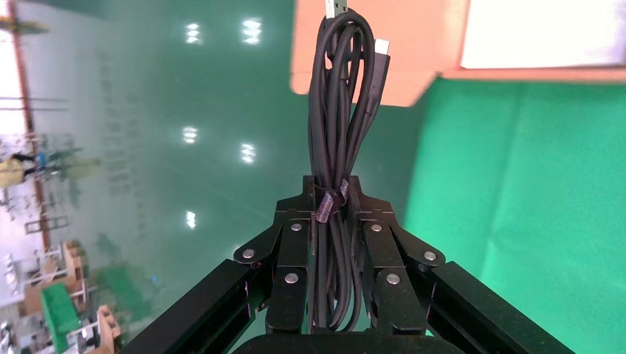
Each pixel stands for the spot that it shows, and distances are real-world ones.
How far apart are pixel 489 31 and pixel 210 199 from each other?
0.695m

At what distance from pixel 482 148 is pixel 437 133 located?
5.8 centimetres

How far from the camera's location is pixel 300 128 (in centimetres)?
57.3

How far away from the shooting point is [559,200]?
1.143ft

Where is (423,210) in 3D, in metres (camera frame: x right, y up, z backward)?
(0.153, -0.042, -0.449)

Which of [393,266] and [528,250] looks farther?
[528,250]

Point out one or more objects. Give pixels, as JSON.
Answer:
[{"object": "cable", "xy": [343, 88]}]

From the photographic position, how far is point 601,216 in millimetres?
329

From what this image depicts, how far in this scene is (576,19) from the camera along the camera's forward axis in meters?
0.313

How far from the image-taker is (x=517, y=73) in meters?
0.352

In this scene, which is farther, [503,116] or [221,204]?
[221,204]

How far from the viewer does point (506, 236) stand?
0.387 meters

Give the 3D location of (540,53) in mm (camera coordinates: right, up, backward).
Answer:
(239, 134, -335)

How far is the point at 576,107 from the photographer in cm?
32.5

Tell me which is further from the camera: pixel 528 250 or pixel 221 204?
pixel 221 204

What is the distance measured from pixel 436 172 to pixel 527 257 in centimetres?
14.5

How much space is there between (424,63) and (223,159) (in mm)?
501

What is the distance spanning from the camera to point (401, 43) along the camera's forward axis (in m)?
0.426
